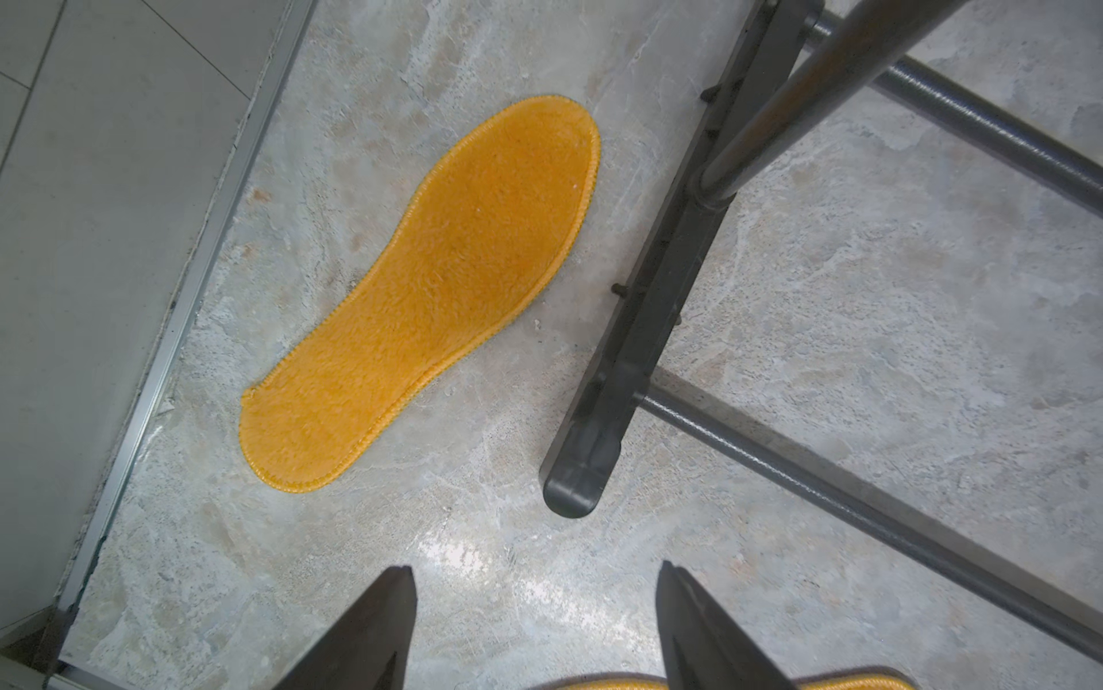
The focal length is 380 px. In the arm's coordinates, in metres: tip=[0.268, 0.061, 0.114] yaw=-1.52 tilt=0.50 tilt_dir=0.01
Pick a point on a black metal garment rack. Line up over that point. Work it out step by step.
Black metal garment rack: pixel (767, 106)
Where the gripper would land: (531, 470)
Gap right in the picture ≈ 0.075 m
Gap up in the picture ≈ 0.127 m
Picture right, in the arm's axes = (cos(yaw), sin(yaw)) = (cos(-1.52), sin(-1.52)) = (0.051, -0.999)
Picture up, in the arm's axes = (-sin(yaw), cos(yaw)) = (0.999, 0.051)
Move = gap right × picture right + gap up × picture up = 0.075 × (0.051, -0.999) + 0.127 × (0.999, 0.051) = (0.131, -0.068) m
Target = tip + move = (0.268, 0.061) + (0.131, -0.068) = (0.399, -0.007) m
Length of the move = √(0.131² + (-0.068)²) = 0.148 m
Lined up before the move (within 0.02 m)? 0.148 ≥ 0.02, so no
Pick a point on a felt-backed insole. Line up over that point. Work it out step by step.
Felt-backed insole: pixel (477, 250)
Where the gripper would land: (531, 470)
Gap right in the picture ≈ -0.028 m
Gap up in the picture ≈ 0.107 m
Picture right, in the arm's axes = (cos(yaw), sin(yaw)) = (cos(-1.52), sin(-1.52)) = (0.051, -0.999)
Picture up, in the arm's axes = (-sin(yaw), cos(yaw)) = (0.999, 0.051)
Move = gap right × picture right + gap up × picture up = -0.028 × (0.051, -0.999) + 0.107 × (0.999, 0.051) = (0.105, 0.033) m
Target = tip + move = (0.268, 0.061) + (0.105, 0.033) = (0.373, 0.094) m
Length of the move = √(0.105² + 0.033²) = 0.110 m
Lined up before the move (within 0.02 m)? 0.110 ≥ 0.02, so no
